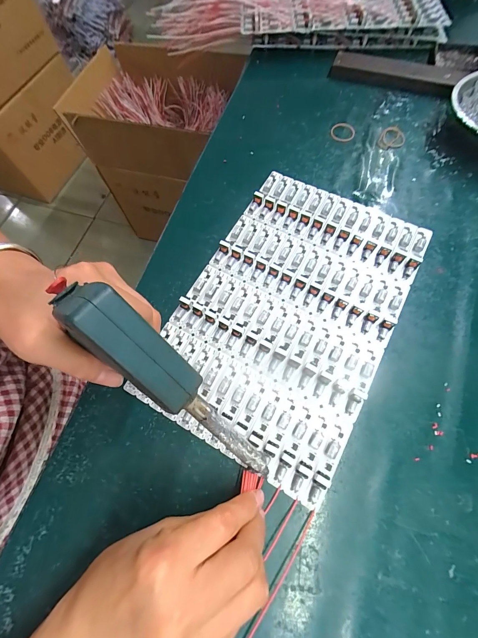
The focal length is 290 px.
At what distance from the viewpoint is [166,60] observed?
86.6 cm

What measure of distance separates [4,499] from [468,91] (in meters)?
0.664

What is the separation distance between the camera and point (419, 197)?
1.087ft

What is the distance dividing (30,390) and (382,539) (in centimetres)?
33.0

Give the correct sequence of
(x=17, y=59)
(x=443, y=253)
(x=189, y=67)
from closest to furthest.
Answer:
1. (x=443, y=253)
2. (x=189, y=67)
3. (x=17, y=59)

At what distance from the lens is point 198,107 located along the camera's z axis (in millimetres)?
905

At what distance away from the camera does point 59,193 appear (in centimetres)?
128.9

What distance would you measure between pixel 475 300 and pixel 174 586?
33.3 cm

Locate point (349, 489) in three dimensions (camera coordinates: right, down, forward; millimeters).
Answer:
(88, 136, 228)

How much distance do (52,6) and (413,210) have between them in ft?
7.767

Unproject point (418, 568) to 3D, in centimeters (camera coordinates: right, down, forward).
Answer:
(13.0, 18.2, 20.8)

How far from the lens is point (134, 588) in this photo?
0.480ft

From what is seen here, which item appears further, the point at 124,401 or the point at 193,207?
the point at 193,207

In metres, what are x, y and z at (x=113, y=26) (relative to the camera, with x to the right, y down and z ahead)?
(-0.683, -1.593, 1.554)

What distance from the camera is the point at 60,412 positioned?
0.972ft

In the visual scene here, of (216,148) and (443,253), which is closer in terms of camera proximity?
(443,253)

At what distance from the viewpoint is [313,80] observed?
0.441 metres

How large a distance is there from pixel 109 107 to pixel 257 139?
80.6cm

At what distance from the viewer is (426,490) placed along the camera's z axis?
0.737ft

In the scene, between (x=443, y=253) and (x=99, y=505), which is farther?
(x=443, y=253)

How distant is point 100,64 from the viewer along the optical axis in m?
0.856

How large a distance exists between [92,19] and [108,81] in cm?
118.9

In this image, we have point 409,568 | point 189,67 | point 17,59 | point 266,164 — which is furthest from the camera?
point 17,59
